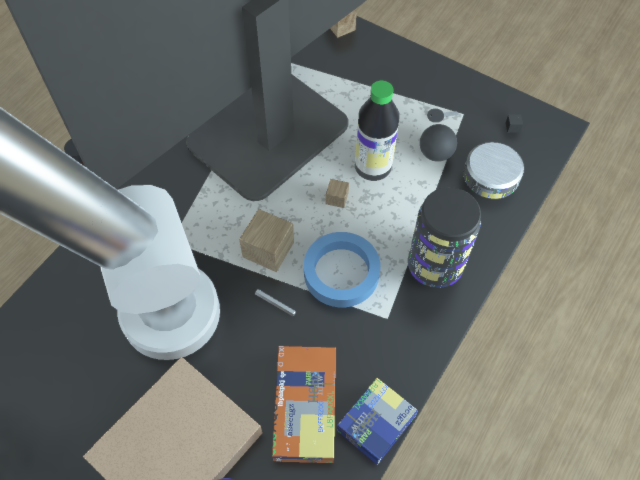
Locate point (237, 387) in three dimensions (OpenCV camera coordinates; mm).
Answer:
(-107, 191, 926)

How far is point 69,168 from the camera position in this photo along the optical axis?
646 mm

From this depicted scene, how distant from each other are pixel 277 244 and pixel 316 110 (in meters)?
0.279

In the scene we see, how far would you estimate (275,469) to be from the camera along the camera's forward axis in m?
0.875

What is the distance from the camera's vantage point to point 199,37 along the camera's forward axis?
0.853 metres

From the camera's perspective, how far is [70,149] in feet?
2.980

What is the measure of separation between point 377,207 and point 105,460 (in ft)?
1.667

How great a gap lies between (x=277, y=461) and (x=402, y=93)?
62.1 centimetres

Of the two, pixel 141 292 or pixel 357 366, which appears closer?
pixel 141 292

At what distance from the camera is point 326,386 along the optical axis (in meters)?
0.897

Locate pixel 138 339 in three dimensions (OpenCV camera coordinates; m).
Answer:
(-0.234, 0.128, 0.921)

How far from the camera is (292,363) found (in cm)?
91.2

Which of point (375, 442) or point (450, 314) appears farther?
point (450, 314)

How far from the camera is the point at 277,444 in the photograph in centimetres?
86.1

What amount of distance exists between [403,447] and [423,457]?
0.050 meters

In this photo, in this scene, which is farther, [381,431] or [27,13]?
[381,431]

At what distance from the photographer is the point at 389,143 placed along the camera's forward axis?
1.013 metres

